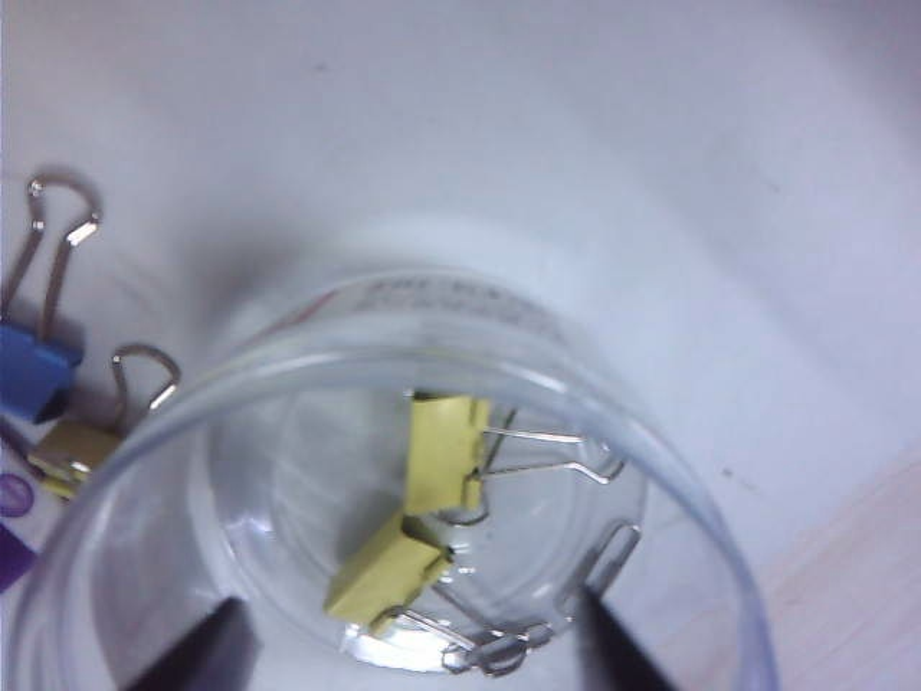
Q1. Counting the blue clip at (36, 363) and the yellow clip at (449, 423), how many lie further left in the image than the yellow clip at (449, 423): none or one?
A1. One.

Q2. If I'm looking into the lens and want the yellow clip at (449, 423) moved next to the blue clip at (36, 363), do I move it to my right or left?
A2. Right.

